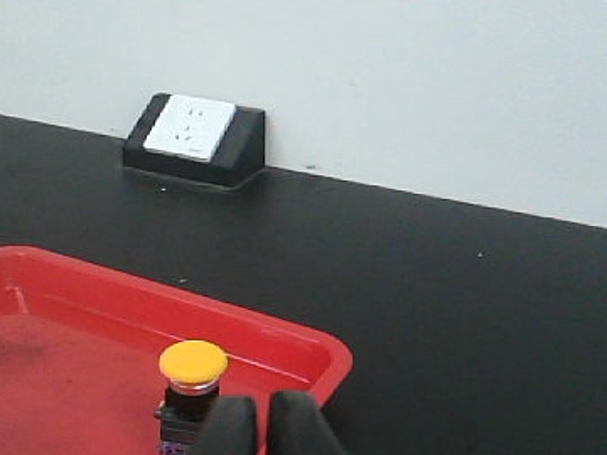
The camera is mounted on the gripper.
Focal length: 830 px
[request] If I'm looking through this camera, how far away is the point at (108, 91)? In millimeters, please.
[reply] 1048
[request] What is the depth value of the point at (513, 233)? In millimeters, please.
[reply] 850
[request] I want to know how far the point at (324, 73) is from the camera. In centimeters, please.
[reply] 92.9
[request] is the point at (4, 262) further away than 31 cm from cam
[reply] Yes.
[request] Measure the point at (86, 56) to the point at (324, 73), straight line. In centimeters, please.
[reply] 31.8
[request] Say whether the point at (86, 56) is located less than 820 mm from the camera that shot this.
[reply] No.
